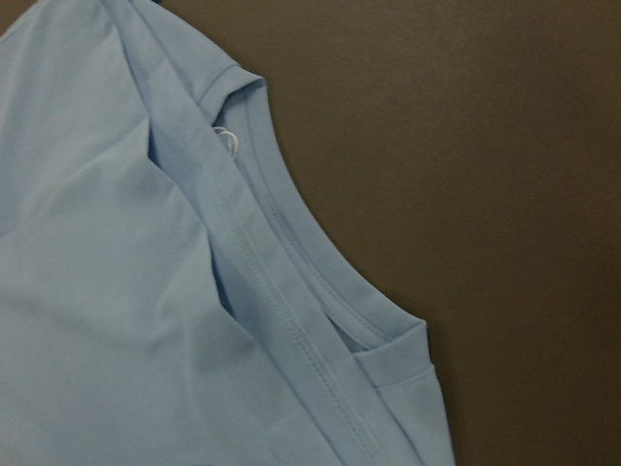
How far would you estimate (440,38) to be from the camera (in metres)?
0.22

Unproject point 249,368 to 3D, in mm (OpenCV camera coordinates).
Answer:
(-31, 68, 223)

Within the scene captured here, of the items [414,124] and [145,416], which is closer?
[414,124]

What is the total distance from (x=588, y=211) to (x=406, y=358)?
99 millimetres

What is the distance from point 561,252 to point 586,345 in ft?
0.12

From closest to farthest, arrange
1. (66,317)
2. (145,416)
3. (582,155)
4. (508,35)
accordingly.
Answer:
(582,155) < (508,35) < (145,416) < (66,317)

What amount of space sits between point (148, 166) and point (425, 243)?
164 millimetres

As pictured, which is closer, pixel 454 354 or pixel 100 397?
pixel 454 354

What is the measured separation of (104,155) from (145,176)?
1.60 inches

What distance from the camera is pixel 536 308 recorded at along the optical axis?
18.7cm

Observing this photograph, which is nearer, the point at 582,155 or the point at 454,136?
the point at 582,155

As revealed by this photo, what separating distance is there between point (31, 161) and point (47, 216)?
1.78 inches

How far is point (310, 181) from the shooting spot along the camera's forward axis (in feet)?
0.77

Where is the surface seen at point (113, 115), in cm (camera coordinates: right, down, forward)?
(-12.9, -7.6, 29.1)

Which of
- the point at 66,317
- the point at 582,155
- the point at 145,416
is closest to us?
the point at 582,155

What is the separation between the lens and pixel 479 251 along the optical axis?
0.20m

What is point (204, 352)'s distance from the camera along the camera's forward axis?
0.23m

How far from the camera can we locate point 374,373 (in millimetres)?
204

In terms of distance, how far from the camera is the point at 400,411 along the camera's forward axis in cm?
19.7

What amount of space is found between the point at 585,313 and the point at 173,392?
7.89 inches

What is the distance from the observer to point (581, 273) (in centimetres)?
18.4

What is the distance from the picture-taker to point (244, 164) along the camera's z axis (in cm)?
25.0

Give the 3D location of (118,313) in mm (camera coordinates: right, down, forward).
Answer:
(-112, 47, 261)
